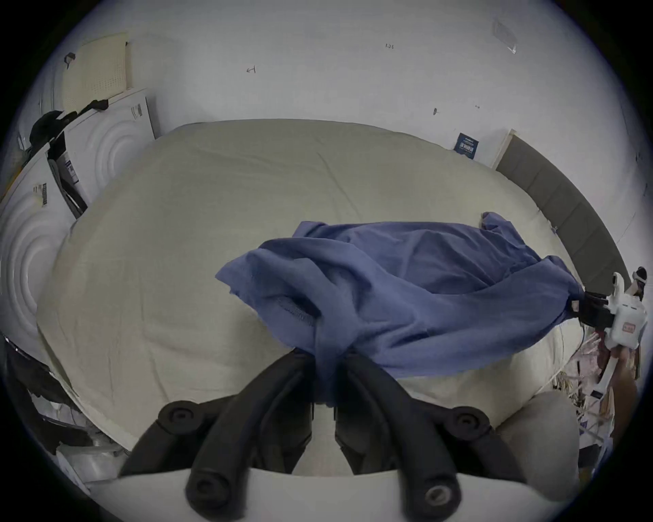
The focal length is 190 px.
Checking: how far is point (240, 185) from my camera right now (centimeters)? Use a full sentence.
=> The estimated depth of point (240, 185) from the camera is 33.7 cm.
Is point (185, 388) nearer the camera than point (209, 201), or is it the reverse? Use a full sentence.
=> Between point (185, 388) and point (209, 201), the one more in the foreground is point (185, 388).
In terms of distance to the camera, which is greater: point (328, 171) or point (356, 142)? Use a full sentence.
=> Of point (328, 171) and point (356, 142), the more distant from the viewpoint is point (356, 142).
